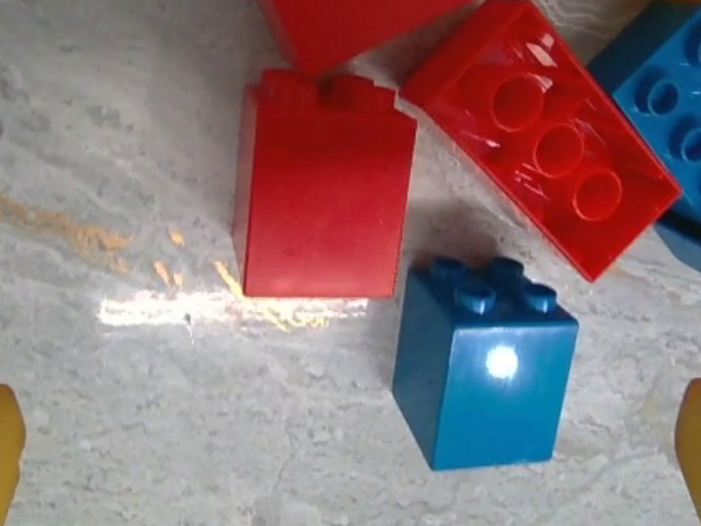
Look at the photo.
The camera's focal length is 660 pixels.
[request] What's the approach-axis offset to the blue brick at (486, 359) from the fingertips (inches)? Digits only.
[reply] 1.8
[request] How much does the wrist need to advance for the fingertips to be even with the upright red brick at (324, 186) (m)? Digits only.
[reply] 0.046
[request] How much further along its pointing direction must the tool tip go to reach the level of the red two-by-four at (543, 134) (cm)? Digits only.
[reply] 6.7
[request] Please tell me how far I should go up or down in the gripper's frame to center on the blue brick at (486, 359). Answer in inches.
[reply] down: 1.2
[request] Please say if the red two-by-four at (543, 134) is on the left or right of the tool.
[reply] right
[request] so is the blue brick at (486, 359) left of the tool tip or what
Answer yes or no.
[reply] No
